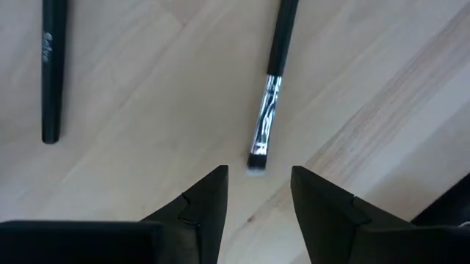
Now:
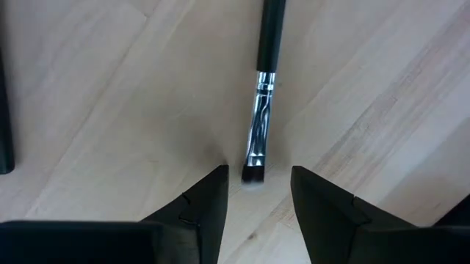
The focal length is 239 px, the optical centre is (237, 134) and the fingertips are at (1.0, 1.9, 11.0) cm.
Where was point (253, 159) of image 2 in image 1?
[258, 148]
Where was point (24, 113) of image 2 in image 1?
[74, 95]
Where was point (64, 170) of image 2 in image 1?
[98, 146]
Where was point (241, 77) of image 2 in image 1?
[252, 81]
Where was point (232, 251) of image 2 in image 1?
[232, 231]
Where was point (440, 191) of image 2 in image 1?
[417, 192]
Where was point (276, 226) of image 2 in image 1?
[273, 211]
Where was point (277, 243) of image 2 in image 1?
[274, 226]
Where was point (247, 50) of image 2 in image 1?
[260, 57]
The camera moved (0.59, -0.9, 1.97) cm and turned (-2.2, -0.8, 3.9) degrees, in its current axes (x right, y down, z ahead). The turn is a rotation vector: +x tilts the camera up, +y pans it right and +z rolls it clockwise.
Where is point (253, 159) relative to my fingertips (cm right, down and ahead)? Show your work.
In image 1: (258, 148)
Lens distortion: small
Corrected for the turn = (258, 148) rotated by (2.2, 0.8, -3.9) degrees = (262, 137)
Parallax in y = 137 - 159 = -22 px
Pixels from centre = 137 - 134 = 3 px
Depth = (focal length · move down - pixels from centre · move ahead) / parallax = (239 · (-0.9) - 3 · 1.97) / (-22) = (-215.1 - 5.91) / (-22) = -221.01 / (-22) = 10.0 cm
Right of the camera = (x - centre x) · depth / focal length = (253 - 237) · 10.0 / 239 = 0.7 cm
Down from the camera = (y - centre y) · depth / focal length = (159 - 134) · 10.0 / 239 = 1.0 cm
From the fingertips = (right, down, depth) - fingertips = (0.7, 1.0, 10.0) - (1.0, 1.9, 11.0) = (-0.3, -0.9, -1.0) cm
Between the fingers? maybe
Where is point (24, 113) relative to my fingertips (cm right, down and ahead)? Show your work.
In image 1: (74, 95)
Lens distortion: small
Corrected for the turn = (74, 95) rotated by (2.2, 0.8, -3.9) degrees = (75, 97)
Parallax in x = 75 - 24 = 51 px
Pixels from centre = 75 - 237 = -162 px
Depth = (focal length · move right - pixels from centre · move ahead) / parallax = (239 · 0.59 - (-162) · 1.97) / 51 = (141.01 - (-319.14)) / 51 = 460.15 / 51 = 9.0 cm
Right of the camera ≈ -8.2 cm
Down from the camera ≈ -0.8 cm
From the fingertips = (right, down, depth) - fingertips = (-8.2, -0.8, 9.0) - (1.0, 1.9, 11.0) = (-9.2, -2.7, -2.0) cm
Between the fingers? no
